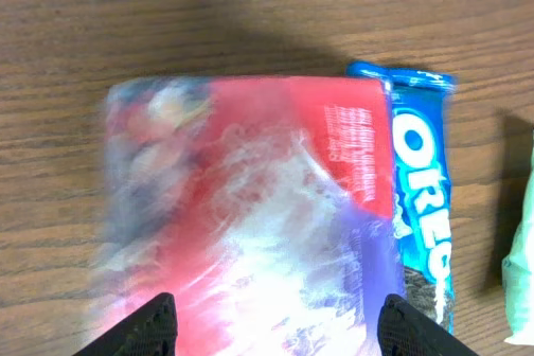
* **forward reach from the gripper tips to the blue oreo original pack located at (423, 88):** 0.137 m
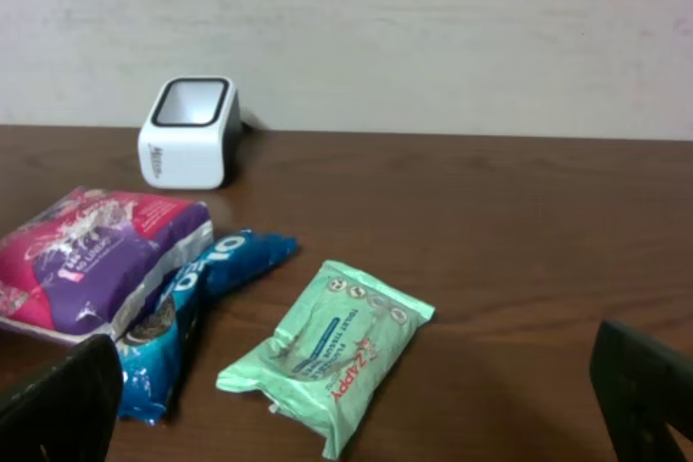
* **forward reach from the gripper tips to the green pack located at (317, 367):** 0.123 m
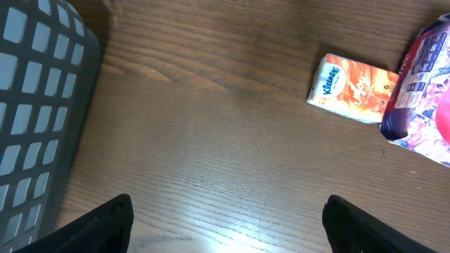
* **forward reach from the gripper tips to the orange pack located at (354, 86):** 0.153 m
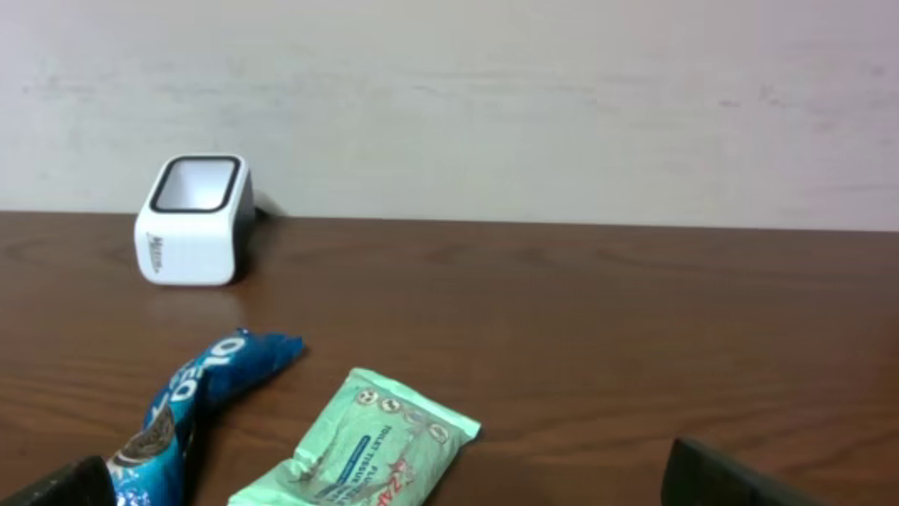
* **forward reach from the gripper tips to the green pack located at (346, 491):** 0.124 m
